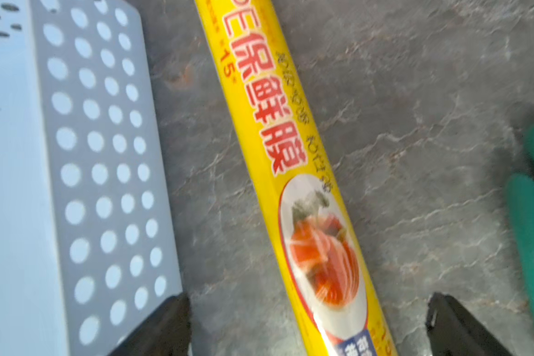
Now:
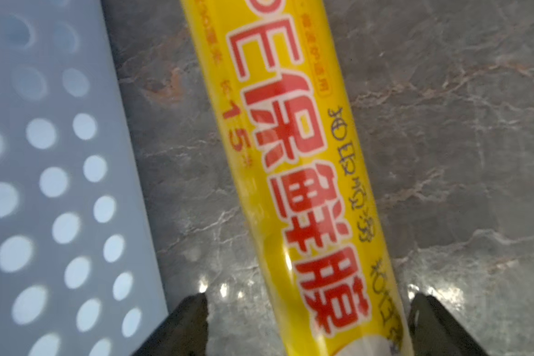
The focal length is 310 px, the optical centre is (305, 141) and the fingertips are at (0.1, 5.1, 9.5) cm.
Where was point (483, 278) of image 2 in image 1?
[387, 167]
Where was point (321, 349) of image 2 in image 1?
[278, 182]
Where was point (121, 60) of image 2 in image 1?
[153, 64]
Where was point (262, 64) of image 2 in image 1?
[239, 29]
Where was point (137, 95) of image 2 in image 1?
[162, 85]
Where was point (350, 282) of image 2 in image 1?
[293, 140]
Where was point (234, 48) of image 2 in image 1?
[226, 23]
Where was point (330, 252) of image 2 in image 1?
[280, 122]
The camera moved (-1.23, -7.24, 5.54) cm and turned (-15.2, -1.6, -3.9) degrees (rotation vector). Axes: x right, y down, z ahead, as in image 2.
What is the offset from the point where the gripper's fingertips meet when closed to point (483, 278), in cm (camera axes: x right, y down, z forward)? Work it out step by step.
Same point in image 1: (387, 167)
Lens distortion: small
With the camera's turn undone = (387, 167) rotated by (15.2, 1.6, 3.9) degrees = (398, 90)
Parallax in y = 90 - 278 = -188 px
Pixels from centre = 90 - 141 = -51 px
Depth = (focal length * move down - pixels from centre * move ahead) / parallax = (310 * (-7.24) - (-51) * 5.54) / (-188) = (-2244.4 - (-282.54)) / (-188) = -1961.86 / (-188) = 10.4 cm
Right of the camera ~ 6.0 cm
Down from the camera ~ 4.3 cm
Offset = (right, down, depth) - fingertips = (6.0, 4.3, 10.4) - (0.1, 5.1, 9.5) = (5.9, -0.8, 0.9) cm
Between the fingers? no
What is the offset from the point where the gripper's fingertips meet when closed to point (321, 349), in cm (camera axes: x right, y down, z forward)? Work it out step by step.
Same point in image 1: (278, 182)
Lens distortion: small
With the camera's turn undone = (278, 182) rotated by (15.2, 1.6, 3.9) degrees = (287, 98)
Parallax in y = 98 - 349 = -251 px
Pixels from centre = 98 - 141 = -43 px
Depth = (focal length * move down - pixels from centre * move ahead) / parallax = (310 * (-7.24) - (-43) * 5.54) / (-251) = (-2244.4 - (-238.22)) / (-251) = -2006.18 / (-251) = 8.0 cm
Right of the camera ~ 0.4 cm
Down from the camera ~ 5.0 cm
Offset = (right, down, depth) - fingertips = (0.4, 5.0, 8.0) - (0.1, 5.1, 9.5) = (0.3, -0.1, -1.5) cm
Between the fingers? yes
